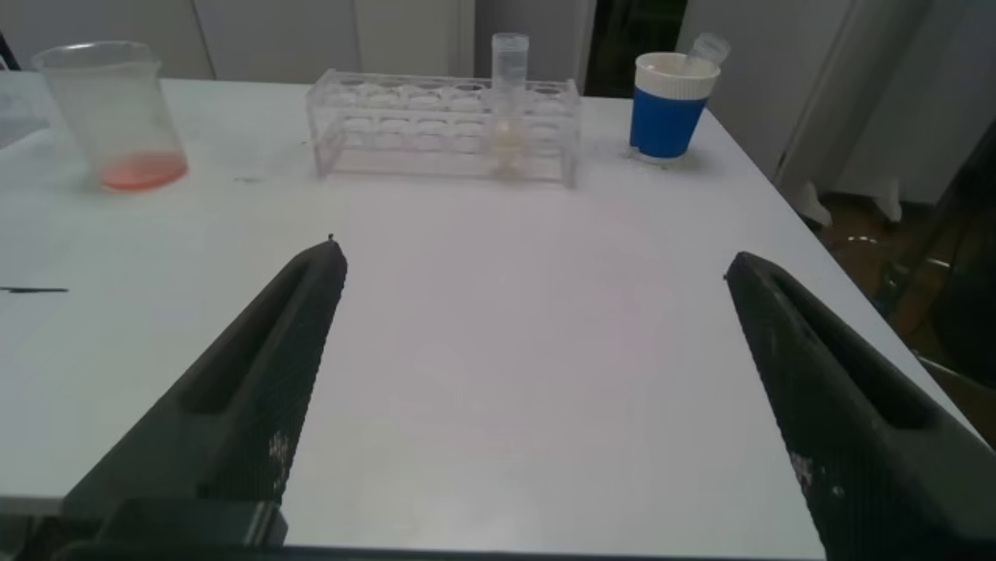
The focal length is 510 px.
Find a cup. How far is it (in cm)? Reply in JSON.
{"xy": [676, 84], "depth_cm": 45.6}
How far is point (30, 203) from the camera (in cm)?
41.6
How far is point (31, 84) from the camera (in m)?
0.617
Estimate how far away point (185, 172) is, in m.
0.463
